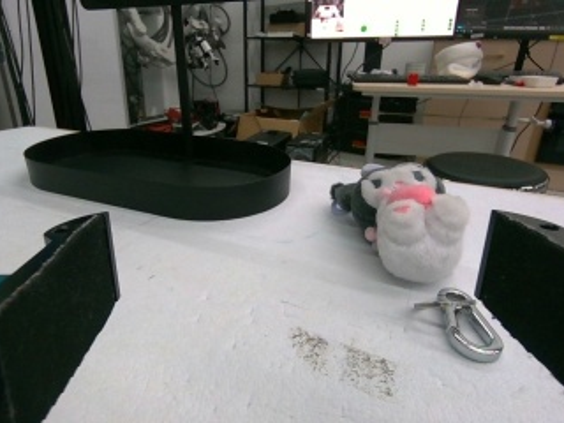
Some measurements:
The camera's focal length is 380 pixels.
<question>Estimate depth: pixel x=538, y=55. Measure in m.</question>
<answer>1.99 meters</answer>
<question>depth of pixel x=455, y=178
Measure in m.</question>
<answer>1.07 meters</answer>
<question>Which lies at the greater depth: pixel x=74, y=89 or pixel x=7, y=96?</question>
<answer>pixel x=7, y=96</answer>
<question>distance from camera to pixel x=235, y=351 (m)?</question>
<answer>0.18 meters</answer>
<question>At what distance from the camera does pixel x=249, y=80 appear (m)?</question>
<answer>3.45 meters</answer>
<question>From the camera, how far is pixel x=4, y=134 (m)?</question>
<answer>0.59 meters</answer>
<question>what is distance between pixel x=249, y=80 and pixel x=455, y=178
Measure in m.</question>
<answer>2.73 meters</answer>
